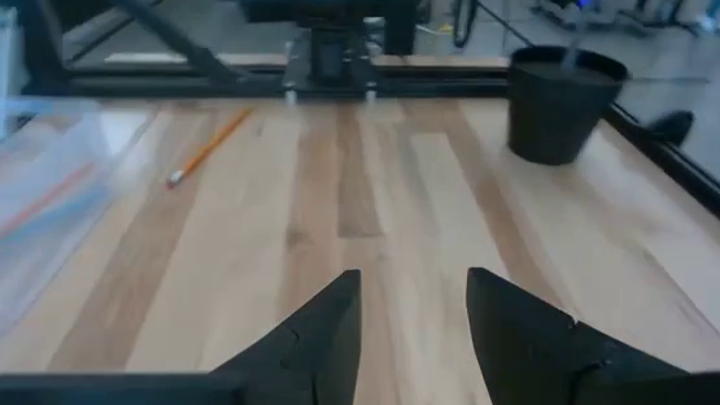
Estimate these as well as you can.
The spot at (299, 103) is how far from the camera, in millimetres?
566 mm
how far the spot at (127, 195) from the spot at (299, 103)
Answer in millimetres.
250 mm
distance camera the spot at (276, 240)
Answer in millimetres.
348 mm
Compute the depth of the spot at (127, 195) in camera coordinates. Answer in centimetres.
39.6 cm
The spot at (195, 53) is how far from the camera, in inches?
21.1 in
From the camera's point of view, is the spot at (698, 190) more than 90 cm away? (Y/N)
N
